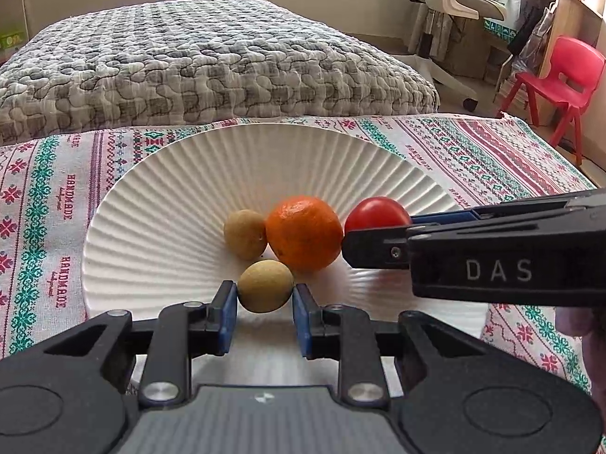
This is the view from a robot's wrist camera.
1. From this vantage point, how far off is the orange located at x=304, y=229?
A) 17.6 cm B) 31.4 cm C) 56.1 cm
A
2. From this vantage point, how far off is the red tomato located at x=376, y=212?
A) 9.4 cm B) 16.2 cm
B
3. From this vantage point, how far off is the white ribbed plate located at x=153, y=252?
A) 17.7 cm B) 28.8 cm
A
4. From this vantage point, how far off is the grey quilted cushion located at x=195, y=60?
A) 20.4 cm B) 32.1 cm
B
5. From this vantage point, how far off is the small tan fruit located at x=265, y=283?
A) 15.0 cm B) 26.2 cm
A
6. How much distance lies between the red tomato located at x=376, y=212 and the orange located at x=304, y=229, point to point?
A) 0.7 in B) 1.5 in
B
